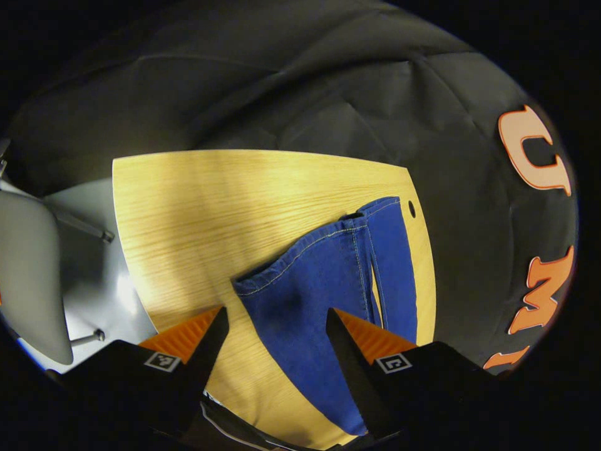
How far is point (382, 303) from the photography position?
31.9 centimetres

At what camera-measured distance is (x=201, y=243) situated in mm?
149

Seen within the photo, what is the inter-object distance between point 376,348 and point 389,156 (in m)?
0.801

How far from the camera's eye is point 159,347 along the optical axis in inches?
2.61

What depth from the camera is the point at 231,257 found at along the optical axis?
6.47 inches

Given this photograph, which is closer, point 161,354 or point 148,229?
point 161,354

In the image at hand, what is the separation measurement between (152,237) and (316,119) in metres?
0.805

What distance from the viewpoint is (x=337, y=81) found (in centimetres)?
54.6

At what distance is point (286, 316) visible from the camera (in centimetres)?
18.1

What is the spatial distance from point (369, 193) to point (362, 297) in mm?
211

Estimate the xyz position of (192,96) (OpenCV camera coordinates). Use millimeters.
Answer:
(-284, -413, 386)

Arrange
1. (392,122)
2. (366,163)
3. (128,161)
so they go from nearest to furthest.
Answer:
(128,161) → (366,163) → (392,122)

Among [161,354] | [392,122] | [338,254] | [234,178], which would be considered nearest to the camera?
[161,354]

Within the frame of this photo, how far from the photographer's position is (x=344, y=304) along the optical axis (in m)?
0.243

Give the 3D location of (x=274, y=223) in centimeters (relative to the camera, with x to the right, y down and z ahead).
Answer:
(-2.6, -0.3, 20.2)

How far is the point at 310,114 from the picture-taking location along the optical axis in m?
0.711

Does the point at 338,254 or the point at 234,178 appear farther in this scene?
the point at 338,254

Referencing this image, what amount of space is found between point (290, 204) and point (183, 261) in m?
0.130

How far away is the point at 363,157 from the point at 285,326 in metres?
0.790

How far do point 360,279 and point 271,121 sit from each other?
2.721 ft

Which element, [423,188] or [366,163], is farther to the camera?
[423,188]

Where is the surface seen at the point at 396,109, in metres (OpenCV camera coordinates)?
(0.368, -0.481, 0.559)

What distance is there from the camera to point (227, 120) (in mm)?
644
